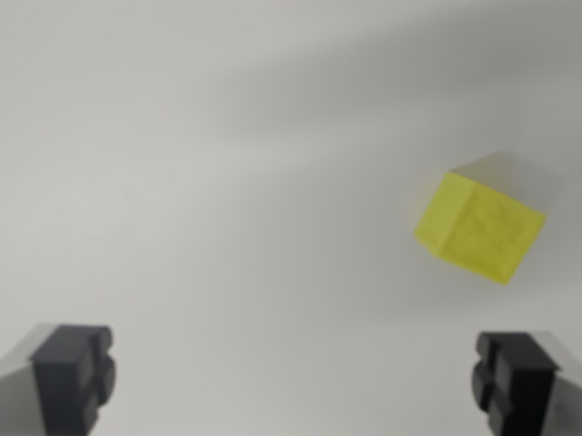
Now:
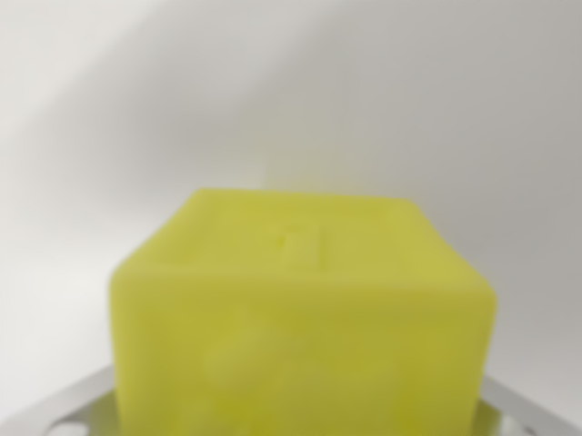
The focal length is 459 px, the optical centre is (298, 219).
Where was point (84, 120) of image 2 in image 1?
[414, 130]
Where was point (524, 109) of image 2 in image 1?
[563, 189]
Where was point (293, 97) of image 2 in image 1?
[490, 152]
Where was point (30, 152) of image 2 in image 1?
[388, 132]
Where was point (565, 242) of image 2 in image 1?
[556, 244]
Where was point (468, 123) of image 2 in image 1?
[543, 186]
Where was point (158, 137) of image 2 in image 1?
[436, 146]
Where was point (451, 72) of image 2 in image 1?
[545, 166]
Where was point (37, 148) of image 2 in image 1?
[392, 132]
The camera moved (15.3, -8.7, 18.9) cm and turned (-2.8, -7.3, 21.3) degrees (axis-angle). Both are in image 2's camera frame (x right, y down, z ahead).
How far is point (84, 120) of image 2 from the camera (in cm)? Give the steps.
Same point in image 1: (414, 130)
Lens distortion: small
Without the rotation = (414, 130) rotated by (2.8, 7.3, -21.3) degrees = (432, 54)
Disparity in x = 432 - 84 = 348 px
Pixels from centre = 432 - 298 = 134 px
Depth = (focal length * move right - pixels from centre * move ahead) / disparity = (459 * 15.3 - 134 * 18.9) / 348 = (7022.7 - 2532.6) / 348 = 4490.1 / 348 = 12.9 cm
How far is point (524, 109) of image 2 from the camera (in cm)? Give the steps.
Same point in image 1: (563, 189)
Lens distortion: small
Without the rotation = (563, 189) rotated by (2.8, 7.3, -21.3) degrees = (612, 48)
Disparity in x = 612 - 524 = 88 px
Pixels from centre = 612 - 298 = 314 px
Depth = (focal length * move right - pixels from centre * move ahead) / disparity = (459 * 15.3 - 314 * 18.9) / 88 = (7022.7 - 5934.6) / 88 = 1088.1 / 88 = 12.4 cm
